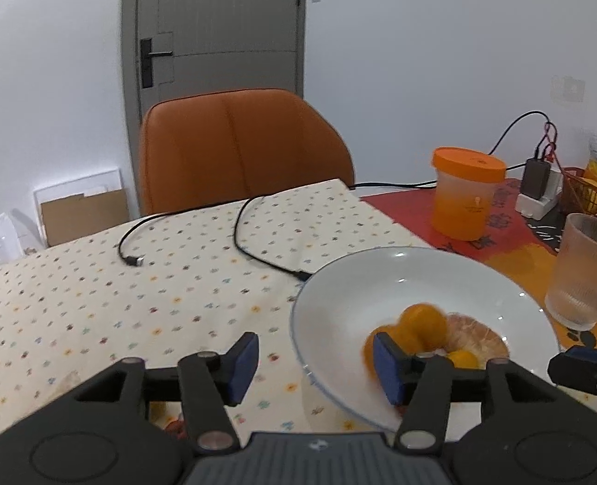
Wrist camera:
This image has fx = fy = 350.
So how far away from us is point (x=161, y=85) in this picture (millimetres)? Answer in JSON. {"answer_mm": 1374}
Estimate the real-world distance between point (x=411, y=116) and point (x=426, y=426). Measure in millimetres. Answer in JSON. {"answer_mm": 1157}
Find the depth of point (x=104, y=256). Measure in millimetres. Answer in JSON. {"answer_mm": 382}
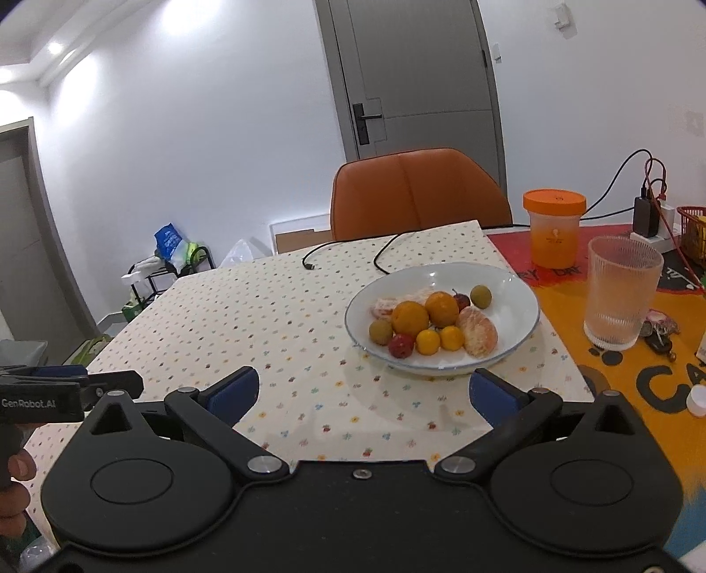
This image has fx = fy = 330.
So how far away from us is point (x=561, y=330) in this picture (millimetres)? Answer in JSON. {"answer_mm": 320}
Estimate the real-world distance between point (x=518, y=299) and point (x=107, y=269). Measure in millimetres. Answer in JSON. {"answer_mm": 2875}
Find the depth of point (x=451, y=38). Measure in millimetres. Answer in JSON. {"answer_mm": 1357}
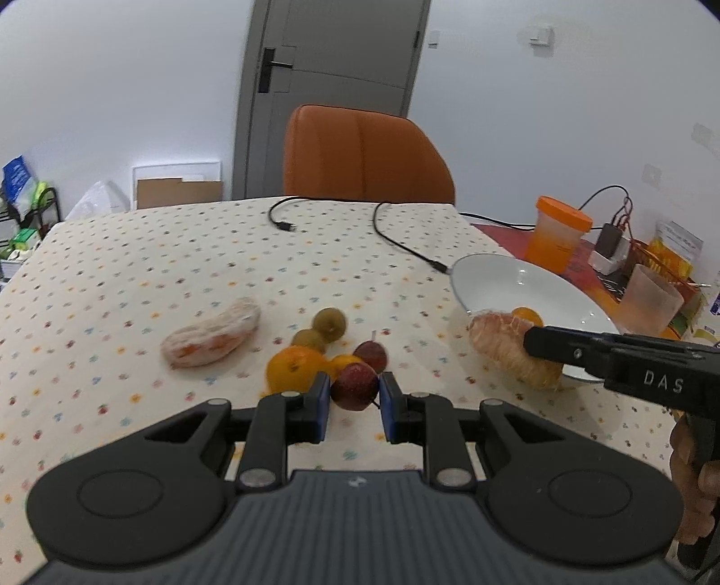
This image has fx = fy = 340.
So how far away from us is point (x=416, y=92) in this picture (millimetres)? Answer in JSON. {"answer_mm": 1522}
Estimate the real-world distance between point (x=154, y=130) and point (x=416, y=92). Measure in millimetres. Answer in JSON. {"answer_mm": 1353}
Find the depth of point (x=217, y=86). Measure in millimetres. Answer in JSON. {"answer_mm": 1243}
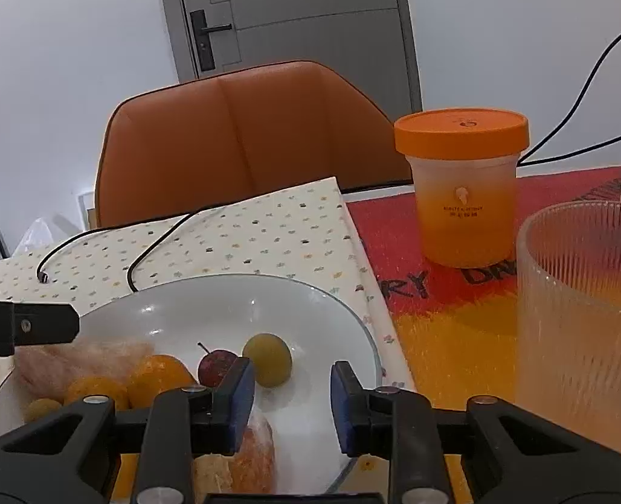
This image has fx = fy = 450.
So how far away from us is point (x=368, y=292) in this picture (millimetres)? Answer in JSON. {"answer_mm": 309}
Estimate the real-world distance between point (x=550, y=331) and point (x=321, y=459). Measure in millimetres. Answer in JSON. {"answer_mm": 100}
Find the depth of point (x=30, y=366). Measure in millimetres. Answer in JSON. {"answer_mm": 209}
